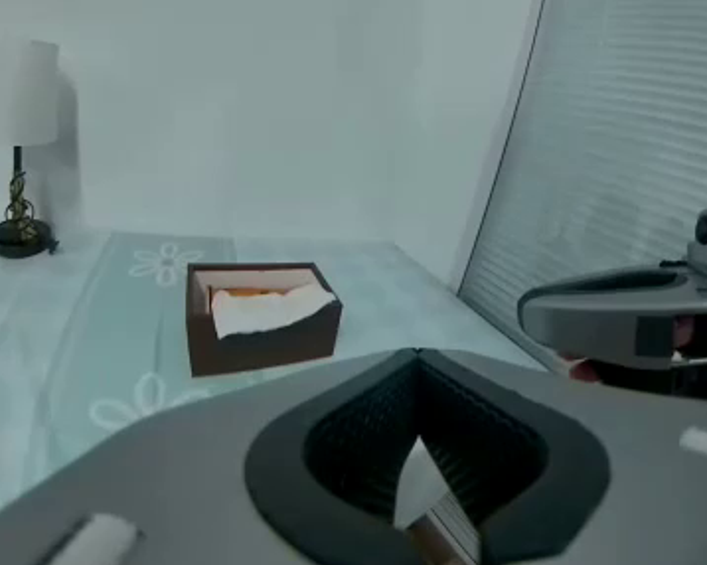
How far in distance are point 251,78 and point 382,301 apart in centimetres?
56.6

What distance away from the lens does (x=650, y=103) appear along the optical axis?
0.912 feet

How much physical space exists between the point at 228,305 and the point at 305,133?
486mm

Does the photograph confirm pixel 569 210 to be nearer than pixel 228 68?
Yes

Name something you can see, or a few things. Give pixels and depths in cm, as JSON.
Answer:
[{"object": "box", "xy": [263, 350], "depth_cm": 41.0}]

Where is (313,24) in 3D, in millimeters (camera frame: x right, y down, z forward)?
(-125, -572, 531)

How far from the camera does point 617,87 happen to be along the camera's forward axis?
12.62 inches

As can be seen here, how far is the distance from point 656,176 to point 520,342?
433 mm

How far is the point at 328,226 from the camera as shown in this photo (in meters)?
0.830

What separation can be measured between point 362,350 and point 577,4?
0.818 m

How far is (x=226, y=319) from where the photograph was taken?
35.2 centimetres

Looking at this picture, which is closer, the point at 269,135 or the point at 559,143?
the point at 559,143

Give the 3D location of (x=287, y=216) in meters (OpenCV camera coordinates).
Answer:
(-0.174, -0.166, 0.770)

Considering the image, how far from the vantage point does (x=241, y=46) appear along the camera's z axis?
515mm

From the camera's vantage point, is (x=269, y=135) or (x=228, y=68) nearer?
(x=228, y=68)

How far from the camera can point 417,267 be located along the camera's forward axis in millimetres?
812

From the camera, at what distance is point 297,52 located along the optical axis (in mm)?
559

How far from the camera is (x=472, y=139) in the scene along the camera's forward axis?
624mm
